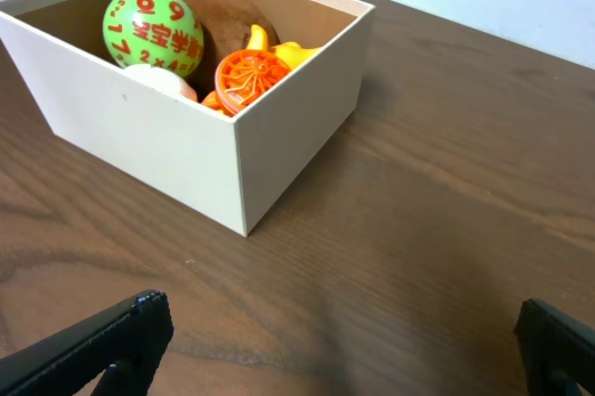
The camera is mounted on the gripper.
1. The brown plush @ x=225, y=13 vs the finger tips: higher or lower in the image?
higher
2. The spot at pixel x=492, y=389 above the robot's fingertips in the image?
no
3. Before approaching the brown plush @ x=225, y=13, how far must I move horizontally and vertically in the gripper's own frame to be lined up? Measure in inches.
3.7 in left / 3.0 in up
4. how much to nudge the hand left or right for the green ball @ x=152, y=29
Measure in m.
0.128 m left
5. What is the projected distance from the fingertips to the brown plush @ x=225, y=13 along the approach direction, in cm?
25.5 cm
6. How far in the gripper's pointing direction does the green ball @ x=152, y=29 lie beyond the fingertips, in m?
0.197 m
